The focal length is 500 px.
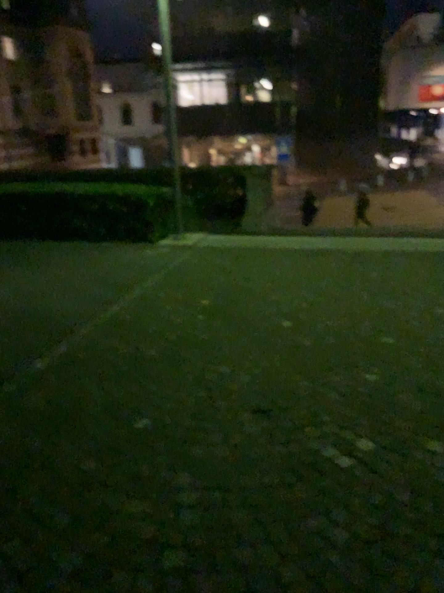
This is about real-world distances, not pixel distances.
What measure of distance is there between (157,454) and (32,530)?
62 cm

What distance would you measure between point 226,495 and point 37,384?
153cm

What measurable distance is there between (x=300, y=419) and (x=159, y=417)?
0.74 metres

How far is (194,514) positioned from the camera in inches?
76.8

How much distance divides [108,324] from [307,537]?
2522mm

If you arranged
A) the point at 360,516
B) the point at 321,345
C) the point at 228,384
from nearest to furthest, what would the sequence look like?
1. the point at 360,516
2. the point at 228,384
3. the point at 321,345

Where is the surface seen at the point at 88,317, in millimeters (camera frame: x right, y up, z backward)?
(-1088, -223, -4102)

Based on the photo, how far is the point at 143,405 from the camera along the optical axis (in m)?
2.77

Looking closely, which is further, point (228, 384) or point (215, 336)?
point (215, 336)

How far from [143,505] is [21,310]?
9.18 ft

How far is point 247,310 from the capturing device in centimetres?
418

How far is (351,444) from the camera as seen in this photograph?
93.5 inches

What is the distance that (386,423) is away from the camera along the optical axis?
99.5 inches

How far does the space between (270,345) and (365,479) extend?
57.5 inches

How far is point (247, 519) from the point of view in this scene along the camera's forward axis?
193cm

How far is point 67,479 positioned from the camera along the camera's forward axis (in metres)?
2.19

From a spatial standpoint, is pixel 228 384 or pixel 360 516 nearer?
pixel 360 516

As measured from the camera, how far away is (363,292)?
15.1ft

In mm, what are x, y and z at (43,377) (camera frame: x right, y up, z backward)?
(-1107, -547, -3137)

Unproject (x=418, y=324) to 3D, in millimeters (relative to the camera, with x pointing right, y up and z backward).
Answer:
(1484, -257, -3771)

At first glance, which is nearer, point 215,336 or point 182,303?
point 215,336

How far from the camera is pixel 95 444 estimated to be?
243 cm

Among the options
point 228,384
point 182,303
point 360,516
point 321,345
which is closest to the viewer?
point 360,516
